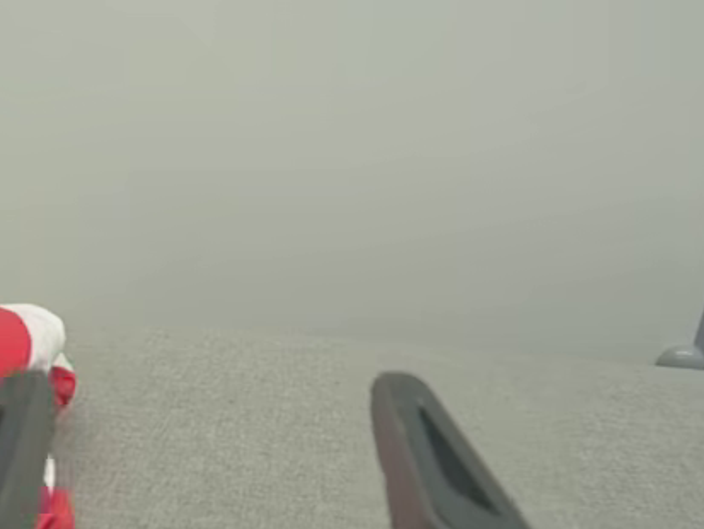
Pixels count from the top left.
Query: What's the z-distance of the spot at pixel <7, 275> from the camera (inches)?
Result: 30.9 inches
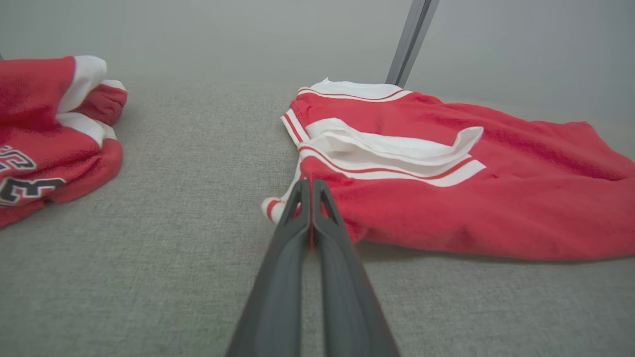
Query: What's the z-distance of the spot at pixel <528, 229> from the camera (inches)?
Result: 6.2 inches
